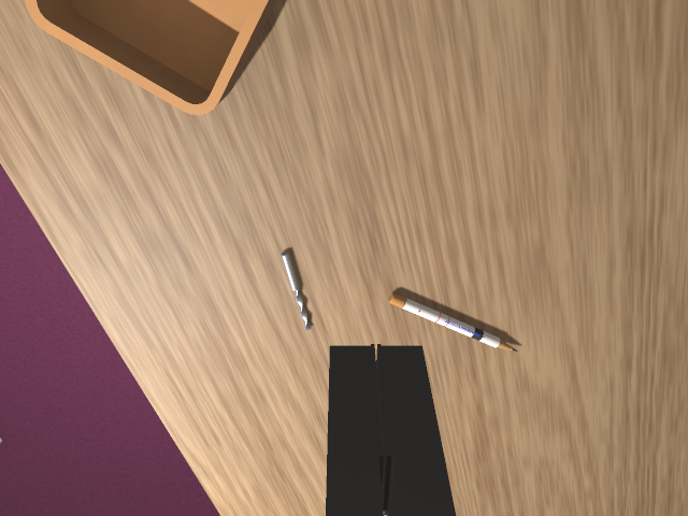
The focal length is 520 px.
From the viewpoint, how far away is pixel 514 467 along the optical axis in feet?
1.637

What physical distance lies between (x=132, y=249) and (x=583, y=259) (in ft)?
1.102

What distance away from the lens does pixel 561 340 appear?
16.60 inches

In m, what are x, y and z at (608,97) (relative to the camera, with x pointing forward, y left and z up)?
(0.326, -0.167, 0.101)

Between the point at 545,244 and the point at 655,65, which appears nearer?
the point at 655,65

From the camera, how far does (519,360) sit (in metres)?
0.433

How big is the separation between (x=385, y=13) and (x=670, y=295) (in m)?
0.299

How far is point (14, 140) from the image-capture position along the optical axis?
1.144 ft

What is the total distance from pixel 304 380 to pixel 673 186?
1.039 feet

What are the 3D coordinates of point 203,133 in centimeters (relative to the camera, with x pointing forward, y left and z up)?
(34.4, 9.3, 8.2)

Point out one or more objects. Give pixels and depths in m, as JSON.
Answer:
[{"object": "pen", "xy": [447, 321], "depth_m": 0.405}]

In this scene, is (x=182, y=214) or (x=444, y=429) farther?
(x=444, y=429)

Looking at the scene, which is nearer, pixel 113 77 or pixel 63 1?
pixel 63 1

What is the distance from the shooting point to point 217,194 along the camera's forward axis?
0.365 metres

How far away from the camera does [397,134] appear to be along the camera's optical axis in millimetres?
341

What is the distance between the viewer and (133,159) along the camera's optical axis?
354 mm

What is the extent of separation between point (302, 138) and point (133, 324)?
0.697 feet

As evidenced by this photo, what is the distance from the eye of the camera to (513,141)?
341 millimetres
